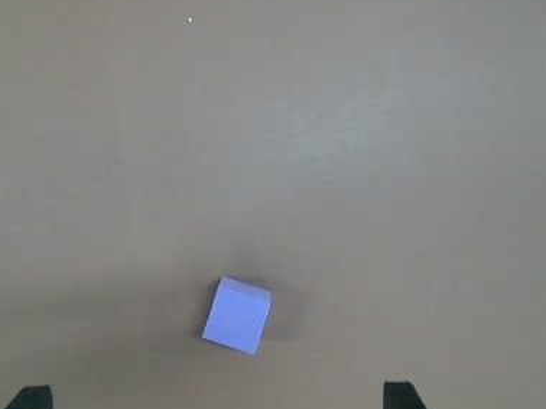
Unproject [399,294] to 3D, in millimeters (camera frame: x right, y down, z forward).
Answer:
(147, 104, 660)

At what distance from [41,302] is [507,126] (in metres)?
0.585

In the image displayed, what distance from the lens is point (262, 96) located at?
649 millimetres

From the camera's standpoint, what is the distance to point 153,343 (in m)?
0.658

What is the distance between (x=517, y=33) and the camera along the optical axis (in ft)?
2.130

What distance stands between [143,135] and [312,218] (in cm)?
22.1

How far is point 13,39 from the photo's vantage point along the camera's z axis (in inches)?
25.31

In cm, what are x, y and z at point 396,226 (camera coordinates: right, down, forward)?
(14.3, 2.5, 65.7)

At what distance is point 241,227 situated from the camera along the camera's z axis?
655 mm

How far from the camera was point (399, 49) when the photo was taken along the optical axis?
25.54 inches

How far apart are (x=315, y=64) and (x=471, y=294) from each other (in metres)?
0.324

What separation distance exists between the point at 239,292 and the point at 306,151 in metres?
0.181

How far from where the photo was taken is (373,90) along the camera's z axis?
65.0cm

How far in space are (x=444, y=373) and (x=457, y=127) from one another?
288 millimetres

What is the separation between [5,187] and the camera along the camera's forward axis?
64.9 cm

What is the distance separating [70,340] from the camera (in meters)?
0.657

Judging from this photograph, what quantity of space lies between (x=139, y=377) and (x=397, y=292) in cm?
32.0

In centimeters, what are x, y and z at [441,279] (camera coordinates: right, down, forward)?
(19.6, 8.7, 66.0)
